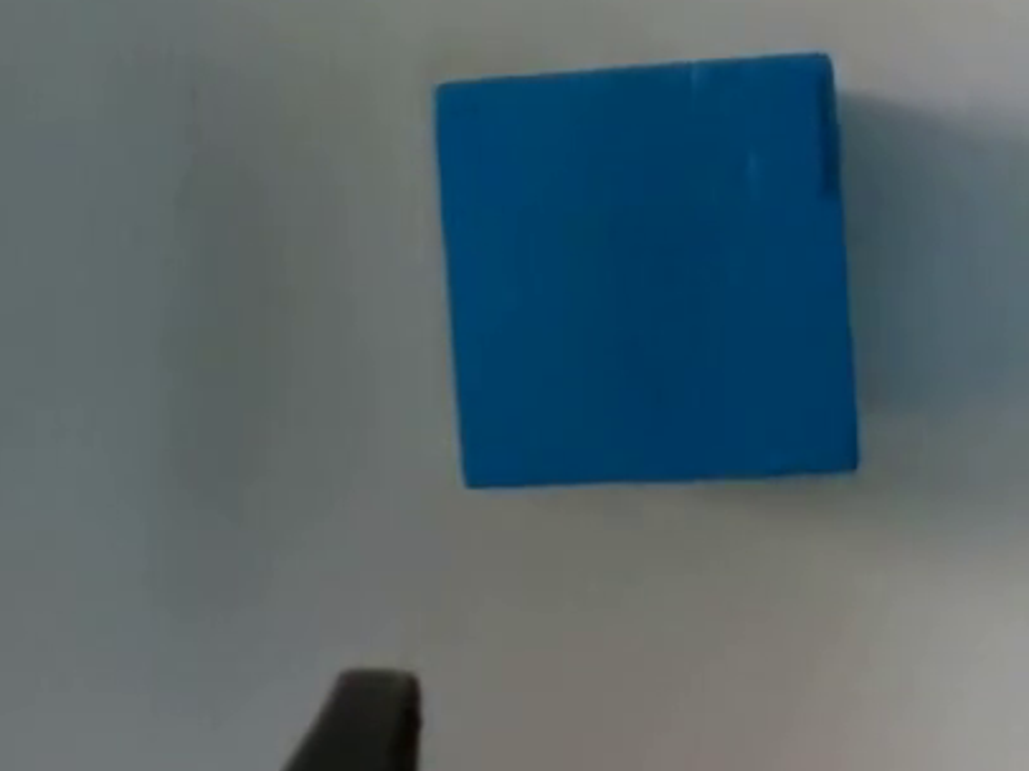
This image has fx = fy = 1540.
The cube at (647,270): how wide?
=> 4.9 cm
